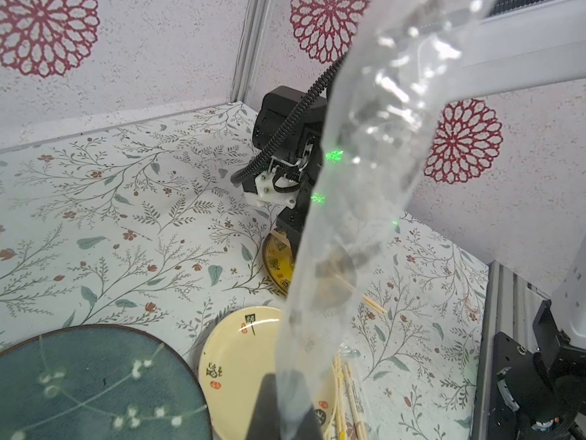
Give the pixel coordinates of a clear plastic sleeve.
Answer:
[353, 206]

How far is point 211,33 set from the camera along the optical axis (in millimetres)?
689

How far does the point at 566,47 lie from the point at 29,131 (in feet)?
2.222

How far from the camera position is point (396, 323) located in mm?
463

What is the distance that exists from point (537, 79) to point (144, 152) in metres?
0.558

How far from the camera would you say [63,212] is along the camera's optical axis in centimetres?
41.5

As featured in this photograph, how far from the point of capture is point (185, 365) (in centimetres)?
30.2

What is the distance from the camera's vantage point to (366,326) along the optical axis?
44.0 cm

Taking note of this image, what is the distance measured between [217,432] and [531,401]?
1.241ft

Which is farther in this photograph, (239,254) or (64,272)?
(239,254)

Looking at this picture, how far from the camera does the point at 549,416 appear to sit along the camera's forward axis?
0.376m

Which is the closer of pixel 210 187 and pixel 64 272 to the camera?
pixel 64 272

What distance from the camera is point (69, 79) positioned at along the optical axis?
50.7 centimetres

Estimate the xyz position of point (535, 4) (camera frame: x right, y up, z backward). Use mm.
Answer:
(171, 142, -218)

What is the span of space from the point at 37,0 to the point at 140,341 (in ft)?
1.507

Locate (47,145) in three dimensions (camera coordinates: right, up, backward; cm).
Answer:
(-39.0, 11.2, -49.1)

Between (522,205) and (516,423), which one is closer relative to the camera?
(516,423)

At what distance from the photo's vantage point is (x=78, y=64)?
1.661 ft
